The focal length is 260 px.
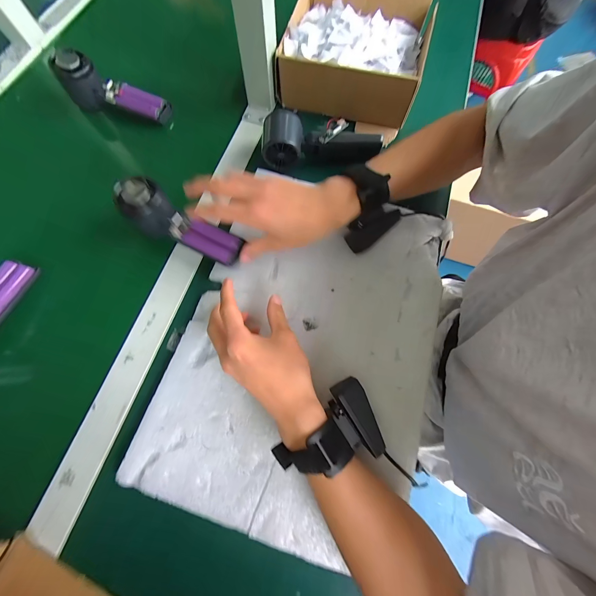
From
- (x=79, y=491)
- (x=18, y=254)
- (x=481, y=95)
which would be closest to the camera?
(x=79, y=491)

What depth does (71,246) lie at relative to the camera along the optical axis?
55.6 centimetres

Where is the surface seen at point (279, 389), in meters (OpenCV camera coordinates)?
(-0.016, 0.078, 0.224)

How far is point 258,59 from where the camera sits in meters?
0.361

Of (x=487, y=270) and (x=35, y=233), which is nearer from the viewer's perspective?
(x=487, y=270)

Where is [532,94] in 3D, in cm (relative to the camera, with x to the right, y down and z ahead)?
(22.1, -19.3, 24.8)

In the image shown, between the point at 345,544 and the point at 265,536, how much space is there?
0.259 ft

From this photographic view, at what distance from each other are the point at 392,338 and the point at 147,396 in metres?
0.282

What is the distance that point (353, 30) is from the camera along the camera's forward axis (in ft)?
1.206

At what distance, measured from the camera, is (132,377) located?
29.4 centimetres

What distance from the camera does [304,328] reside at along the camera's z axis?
1.027 ft

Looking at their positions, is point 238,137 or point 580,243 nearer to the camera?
point 580,243

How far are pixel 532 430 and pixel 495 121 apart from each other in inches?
11.27

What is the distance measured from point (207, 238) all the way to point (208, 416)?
0.201 meters

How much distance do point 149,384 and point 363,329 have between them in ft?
0.823

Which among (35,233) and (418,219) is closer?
(418,219)

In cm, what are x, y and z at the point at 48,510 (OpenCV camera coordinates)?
(-24.4, 20.8, 25.7)

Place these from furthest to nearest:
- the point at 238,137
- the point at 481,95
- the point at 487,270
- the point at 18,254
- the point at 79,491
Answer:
the point at 481,95, the point at 18,254, the point at 238,137, the point at 487,270, the point at 79,491

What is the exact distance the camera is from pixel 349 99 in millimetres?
385

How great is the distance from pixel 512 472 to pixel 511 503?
0.028 metres

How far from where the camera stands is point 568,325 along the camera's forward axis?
0.190 m

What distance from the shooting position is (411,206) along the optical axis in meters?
0.370

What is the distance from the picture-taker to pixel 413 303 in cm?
31.6
